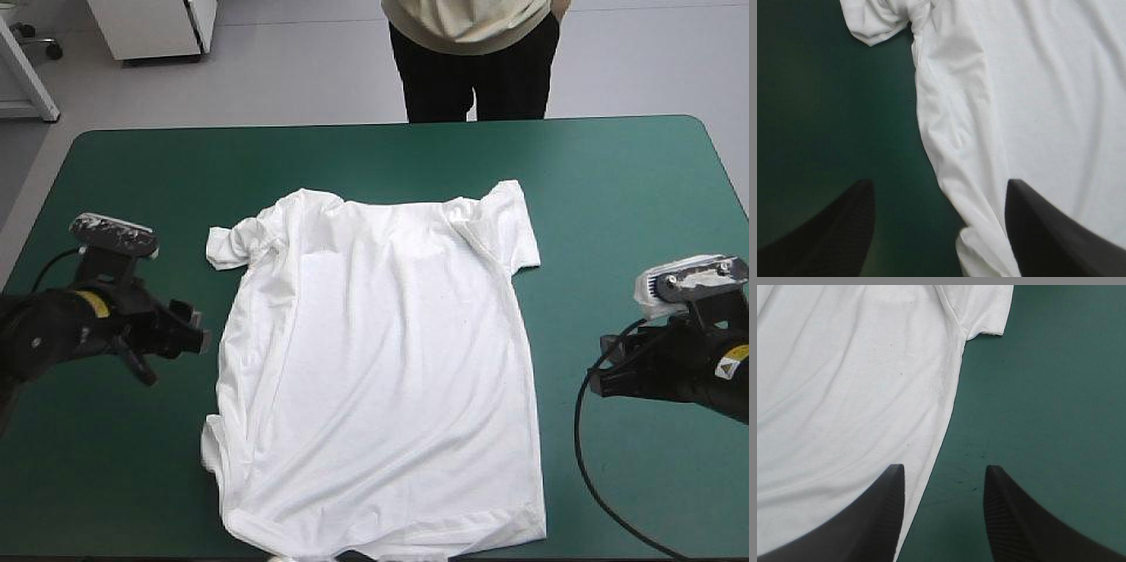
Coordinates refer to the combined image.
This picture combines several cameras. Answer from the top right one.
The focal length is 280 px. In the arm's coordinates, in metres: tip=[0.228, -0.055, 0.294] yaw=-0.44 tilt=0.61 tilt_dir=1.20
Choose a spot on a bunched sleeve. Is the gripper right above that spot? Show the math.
Bunched sleeve: pixel (877, 22)
Where the gripper would land: (951, 196)
Offset right in the image ≈ -0.091 m
Offset up in the image ≈ 0.230 m
Image right, in the arm's axes = (cos(yaw), sin(yaw)) = (cos(-0.44), sin(-0.44)) = (0.905, -0.426)
Image up, in the arm's axes = (-sin(yaw), cos(yaw)) = (0.426, 0.905)
Move = offset right * image right + offset up * image up = -0.091 * (0.905, -0.426) + 0.230 * (0.426, 0.905) = (0.016, 0.247) m
Goal = tip + move = (0.228, -0.055) + (0.016, 0.247) = (0.244, 0.192) m
Distance to move = sqrt(0.016^2 + 0.247^2) = 0.248 m
Lined up (within 0.02 m)? 0.248 >= 0.02, so no
